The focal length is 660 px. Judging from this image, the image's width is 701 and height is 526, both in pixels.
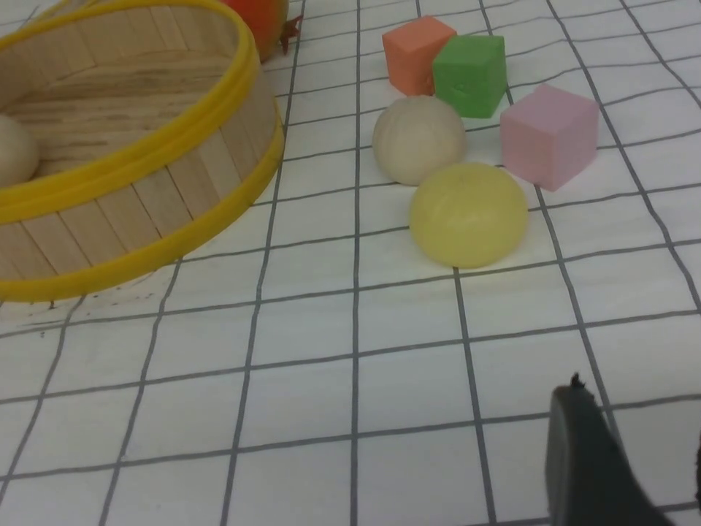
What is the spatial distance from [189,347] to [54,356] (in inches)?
2.93

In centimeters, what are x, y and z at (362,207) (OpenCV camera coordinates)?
(0.7, -3.0, 35.9)

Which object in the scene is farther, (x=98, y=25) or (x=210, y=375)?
(x=98, y=25)

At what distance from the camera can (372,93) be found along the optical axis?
443mm

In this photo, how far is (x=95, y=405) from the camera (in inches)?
12.11

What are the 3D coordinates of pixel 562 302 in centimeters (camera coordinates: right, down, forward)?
(9.1, 1.7, 28.1)

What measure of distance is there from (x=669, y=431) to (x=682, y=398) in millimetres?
15

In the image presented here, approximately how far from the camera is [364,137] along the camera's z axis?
0.407 m

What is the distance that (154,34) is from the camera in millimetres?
454

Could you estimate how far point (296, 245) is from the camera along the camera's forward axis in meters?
0.351

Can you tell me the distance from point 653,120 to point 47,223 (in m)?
0.316

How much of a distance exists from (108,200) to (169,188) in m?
0.029

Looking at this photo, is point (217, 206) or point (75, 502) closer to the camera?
point (75, 502)

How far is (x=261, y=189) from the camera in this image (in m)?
0.389

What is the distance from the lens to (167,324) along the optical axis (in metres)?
0.333

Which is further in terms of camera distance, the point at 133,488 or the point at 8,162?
the point at 8,162

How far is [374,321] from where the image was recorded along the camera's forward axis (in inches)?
11.79

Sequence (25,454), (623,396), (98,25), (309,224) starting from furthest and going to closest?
(98,25) → (309,224) → (25,454) → (623,396)

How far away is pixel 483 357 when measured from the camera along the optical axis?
27.1 cm

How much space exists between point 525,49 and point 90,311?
317mm

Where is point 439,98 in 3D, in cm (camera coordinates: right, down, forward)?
(5.4, -9.9, 39.8)

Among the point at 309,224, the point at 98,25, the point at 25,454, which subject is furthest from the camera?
the point at 98,25

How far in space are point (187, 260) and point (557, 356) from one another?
202mm
